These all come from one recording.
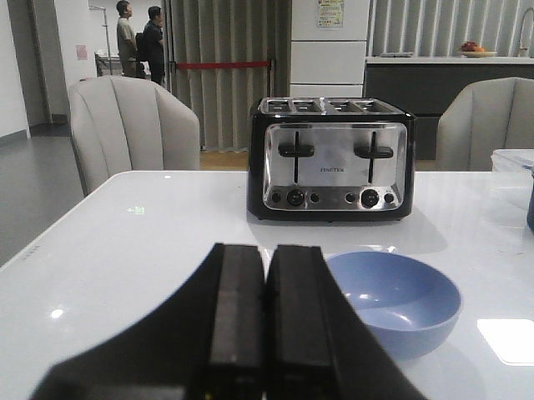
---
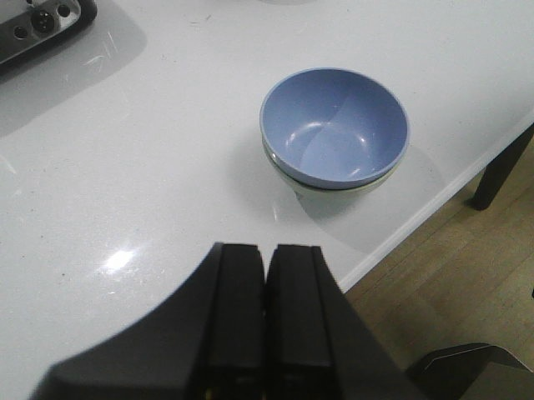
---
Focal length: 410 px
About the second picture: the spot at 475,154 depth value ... 42 centimetres
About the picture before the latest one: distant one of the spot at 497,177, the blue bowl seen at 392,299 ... the spot at 497,177
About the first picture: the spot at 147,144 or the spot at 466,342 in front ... the spot at 466,342
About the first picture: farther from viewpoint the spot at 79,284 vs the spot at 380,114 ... the spot at 380,114
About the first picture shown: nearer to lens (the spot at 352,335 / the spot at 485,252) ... the spot at 352,335
